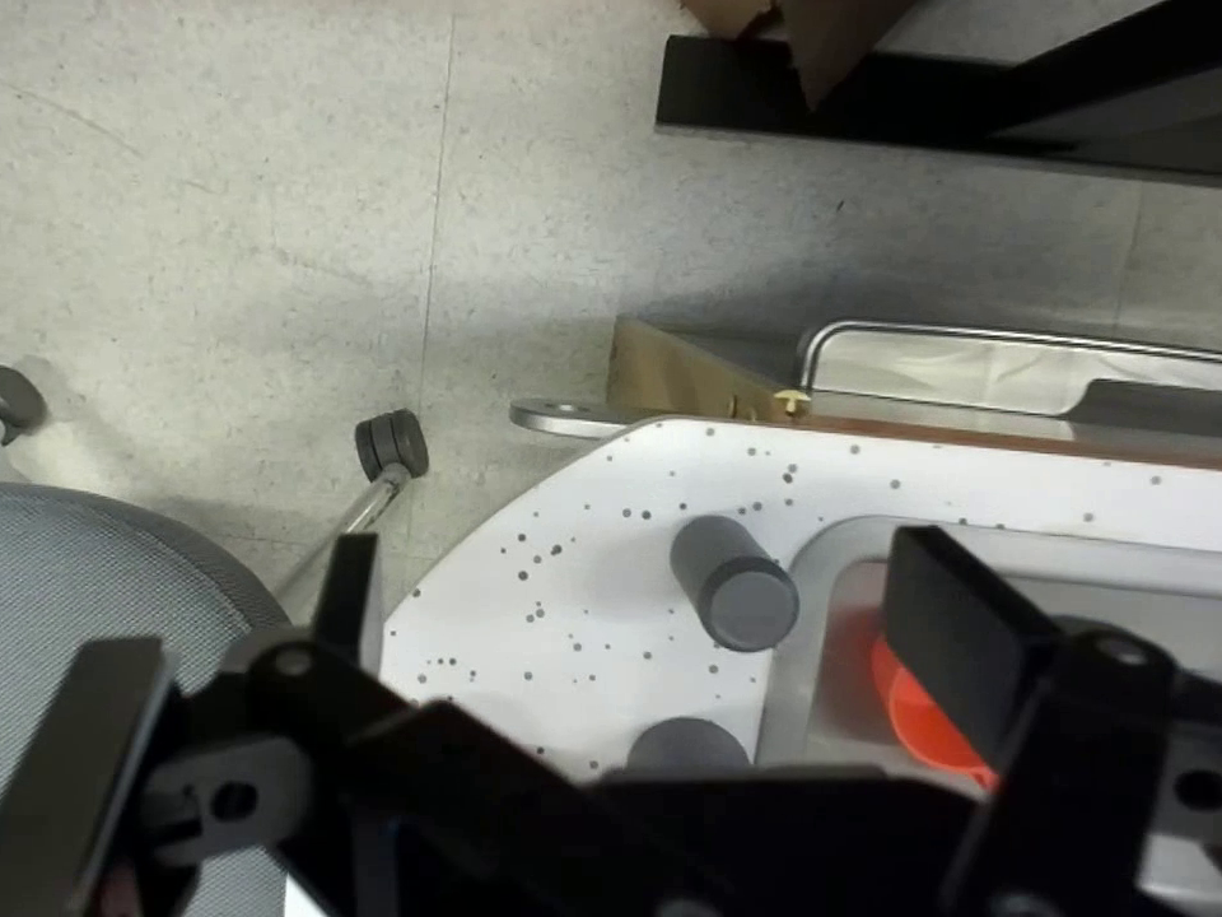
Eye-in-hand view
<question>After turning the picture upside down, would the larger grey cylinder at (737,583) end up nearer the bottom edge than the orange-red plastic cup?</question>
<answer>yes</answer>
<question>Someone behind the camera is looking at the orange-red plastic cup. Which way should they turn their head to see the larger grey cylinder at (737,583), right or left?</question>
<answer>left</answer>
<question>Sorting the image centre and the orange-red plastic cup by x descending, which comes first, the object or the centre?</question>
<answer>the object</answer>
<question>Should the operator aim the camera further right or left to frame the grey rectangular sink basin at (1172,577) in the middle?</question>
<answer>right</answer>
